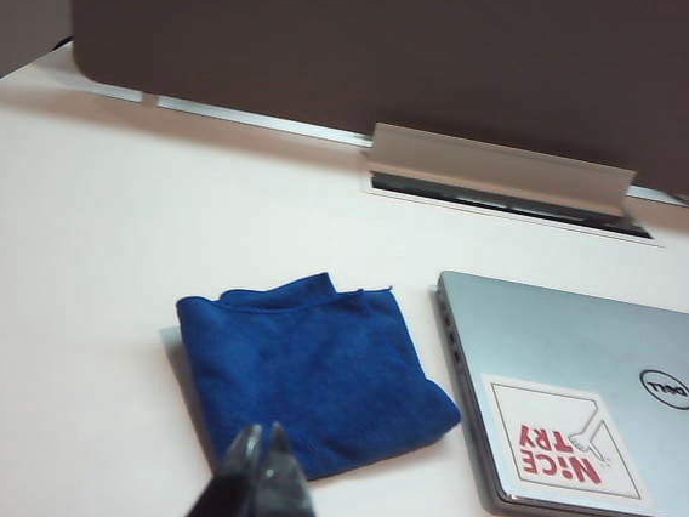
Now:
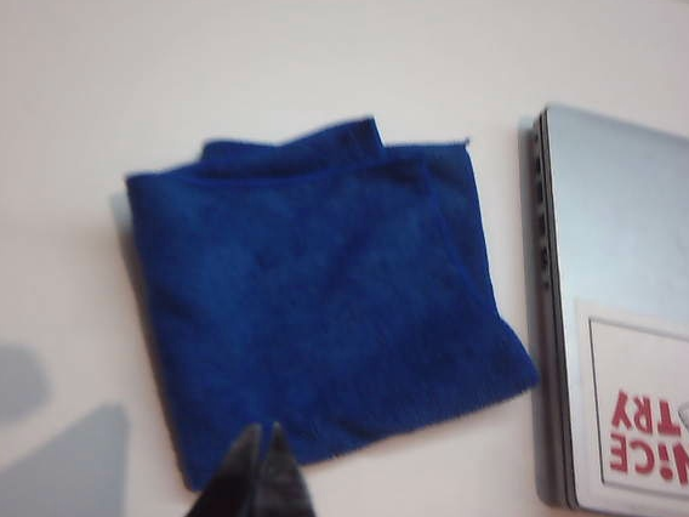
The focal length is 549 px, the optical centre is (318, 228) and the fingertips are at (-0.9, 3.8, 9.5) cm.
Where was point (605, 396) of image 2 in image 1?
[512, 427]
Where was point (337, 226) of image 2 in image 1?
[312, 337]
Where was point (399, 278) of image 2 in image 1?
[357, 365]
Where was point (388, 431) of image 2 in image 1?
[362, 448]
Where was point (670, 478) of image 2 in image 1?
[570, 477]
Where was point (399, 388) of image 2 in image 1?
[366, 423]
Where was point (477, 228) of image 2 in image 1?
[406, 337]
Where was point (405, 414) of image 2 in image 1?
[372, 437]
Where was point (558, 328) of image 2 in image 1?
[472, 391]
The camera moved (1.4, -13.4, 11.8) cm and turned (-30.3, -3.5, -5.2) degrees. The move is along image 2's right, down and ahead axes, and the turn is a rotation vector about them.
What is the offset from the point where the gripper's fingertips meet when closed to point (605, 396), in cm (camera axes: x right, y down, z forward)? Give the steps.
In image 1: (512, 427)
Lens distortion: small
Without the rotation = (512, 427) rotated by (30.3, 3.5, 5.2) degrees = (534, 147)
Shift in y = 147 - 396 = -249 px
Pixels from centre = 147 - 228 = -81 px
Depth = (focal length * move down - pixels from centre * move ahead) / shift = (549 * (-13.4) - (-81) * 11.8) / (-249) = (-7356.6 - (-955.8)) / (-249) = -6400.8 / (-249) = 25.7 cm
Right of the camera = (x - centre x) * depth / focal length = (605 - 318) * 25.7 / 549 = 13.4 cm
Down from the camera = (y - centre y) * depth / focal length = (396 - 228) * 25.7 / 549 = 7.9 cm
Offset = (right, down, depth) - fingertips = (13.4, 7.9, 25.7) - (-0.9, 3.8, 9.5) = (14.3, 4.1, 16.2) cm
Between the fingers? no
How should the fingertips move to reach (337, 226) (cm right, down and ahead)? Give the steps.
In image 1: (312, 337)
Lens distortion: small
Without the rotation = (312, 337) rotated by (30.3, 3.5, 5.2) degrees = (350, 39)
Shift in y = 39 - 226 = -187 px
Pixels from centre = 39 - 228 = -189 px
Depth = (focal length * move down - pixels from centre * move ahead) / shift = (549 * (-13.4) - (-189) * 11.8) / (-187) = (-7356.6 - (-2230.2)) / (-187) = -5126.4 / (-187) = 27.4 cm
Right of the camera = (x - centre x) * depth / focal length = (337 - 318) * 27.4 / 549 = 0.9 cm
Down from the camera = (y - centre y) * depth / focal length = (226 - 228) * 27.4 / 549 = -0.1 cm
Offset = (right, down, depth) - fingertips = (0.9, -0.1, 27.4) - (-0.9, 3.8, 9.5) = (1.8, -3.9, 17.9) cm
Between the fingers? no
